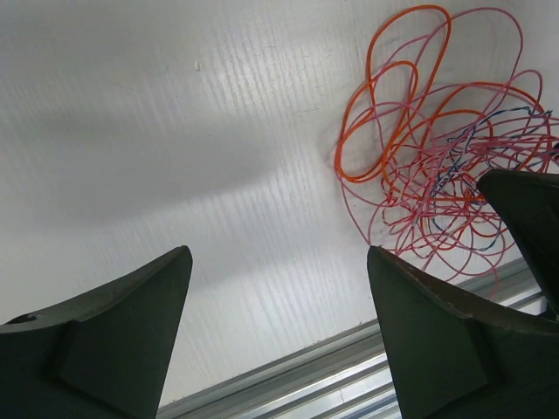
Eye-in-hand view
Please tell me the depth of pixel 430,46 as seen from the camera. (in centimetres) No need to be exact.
~20 cm.
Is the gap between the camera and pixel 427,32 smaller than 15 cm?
No.
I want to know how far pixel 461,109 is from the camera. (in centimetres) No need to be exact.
~22 cm.
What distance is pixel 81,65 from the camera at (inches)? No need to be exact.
~6 in.
